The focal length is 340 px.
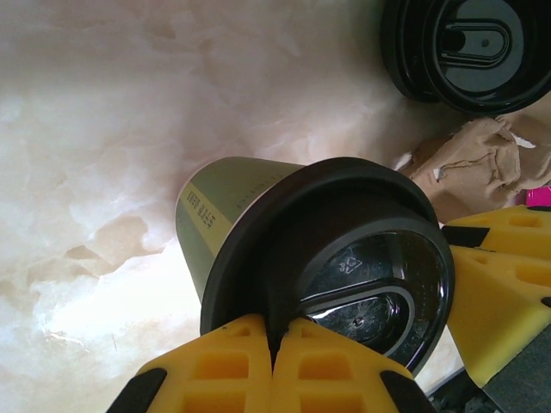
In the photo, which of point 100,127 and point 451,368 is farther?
point 451,368

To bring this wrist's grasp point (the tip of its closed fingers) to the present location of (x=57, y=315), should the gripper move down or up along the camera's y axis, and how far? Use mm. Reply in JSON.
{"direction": "down", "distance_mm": 20}

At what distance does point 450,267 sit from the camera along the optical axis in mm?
98

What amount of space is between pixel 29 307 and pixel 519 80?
0.304 meters

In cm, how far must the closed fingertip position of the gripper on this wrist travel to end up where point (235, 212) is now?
3.6

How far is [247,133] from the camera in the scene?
0.186m

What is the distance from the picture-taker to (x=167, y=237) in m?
0.184

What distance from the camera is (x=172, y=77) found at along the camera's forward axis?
16.1cm

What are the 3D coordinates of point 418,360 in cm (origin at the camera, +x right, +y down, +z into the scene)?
(4.6, 4.7, 10.5)

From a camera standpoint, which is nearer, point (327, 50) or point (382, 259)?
point (382, 259)

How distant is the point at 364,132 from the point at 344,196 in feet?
0.476

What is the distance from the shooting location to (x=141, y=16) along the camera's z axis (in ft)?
0.484

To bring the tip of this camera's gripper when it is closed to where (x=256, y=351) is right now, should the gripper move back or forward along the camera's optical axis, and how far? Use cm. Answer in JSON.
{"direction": "back", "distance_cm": 2.3}

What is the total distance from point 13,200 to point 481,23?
0.266m

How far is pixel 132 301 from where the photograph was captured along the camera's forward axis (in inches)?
7.32

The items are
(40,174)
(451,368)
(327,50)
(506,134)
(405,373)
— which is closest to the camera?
(405,373)

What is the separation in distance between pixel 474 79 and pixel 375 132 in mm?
66

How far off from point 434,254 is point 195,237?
7.9cm

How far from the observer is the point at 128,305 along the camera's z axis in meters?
0.186

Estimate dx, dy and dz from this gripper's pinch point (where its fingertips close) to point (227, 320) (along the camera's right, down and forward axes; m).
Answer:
(-0.013, -0.003, 0.001)

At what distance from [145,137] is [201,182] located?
0.040 metres

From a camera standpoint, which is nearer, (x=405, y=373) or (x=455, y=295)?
(x=405, y=373)

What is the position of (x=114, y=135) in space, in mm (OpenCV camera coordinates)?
(-73, -34, 157)

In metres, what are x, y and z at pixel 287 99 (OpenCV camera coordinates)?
(0.010, -0.062, 0.190)

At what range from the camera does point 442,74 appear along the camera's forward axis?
19.2cm

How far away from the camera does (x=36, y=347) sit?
0.171 meters

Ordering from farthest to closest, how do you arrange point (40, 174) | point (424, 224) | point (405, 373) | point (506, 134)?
point (506, 134)
point (40, 174)
point (424, 224)
point (405, 373)
